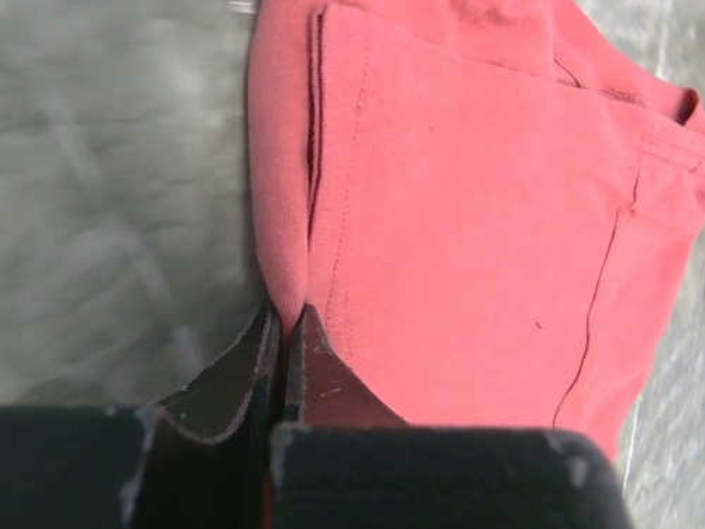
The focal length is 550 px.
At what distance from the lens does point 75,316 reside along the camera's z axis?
4.59 inches

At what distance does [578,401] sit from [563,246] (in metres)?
0.081

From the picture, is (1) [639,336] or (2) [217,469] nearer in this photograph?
(2) [217,469]

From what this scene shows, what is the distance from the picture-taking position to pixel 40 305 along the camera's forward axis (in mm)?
111

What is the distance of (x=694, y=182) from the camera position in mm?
294

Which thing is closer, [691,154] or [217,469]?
[217,469]

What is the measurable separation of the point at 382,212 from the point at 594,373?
16.2 centimetres

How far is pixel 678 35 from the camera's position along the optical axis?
286 mm

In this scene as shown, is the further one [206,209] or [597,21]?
[597,21]

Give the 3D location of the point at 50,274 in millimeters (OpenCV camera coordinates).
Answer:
(-64, 2, 112)

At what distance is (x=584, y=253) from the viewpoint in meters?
0.243

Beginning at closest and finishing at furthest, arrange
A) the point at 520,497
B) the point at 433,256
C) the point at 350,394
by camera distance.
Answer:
1. the point at 520,497
2. the point at 350,394
3. the point at 433,256

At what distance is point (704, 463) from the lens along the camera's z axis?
430mm

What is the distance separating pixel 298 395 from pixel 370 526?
5.7cm

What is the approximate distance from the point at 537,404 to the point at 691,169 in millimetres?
150

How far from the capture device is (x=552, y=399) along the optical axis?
24.9cm

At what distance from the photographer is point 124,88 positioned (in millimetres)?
115

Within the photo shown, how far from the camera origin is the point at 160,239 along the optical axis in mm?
126

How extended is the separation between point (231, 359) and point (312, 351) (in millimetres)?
15

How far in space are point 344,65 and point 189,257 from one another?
6.4 cm

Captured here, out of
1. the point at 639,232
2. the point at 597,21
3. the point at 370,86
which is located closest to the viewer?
the point at 370,86

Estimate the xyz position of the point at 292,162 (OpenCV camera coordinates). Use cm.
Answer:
(-1.5, -2.6, 13.8)

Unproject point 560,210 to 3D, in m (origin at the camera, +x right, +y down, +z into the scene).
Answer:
(0.082, -0.021, 0.224)
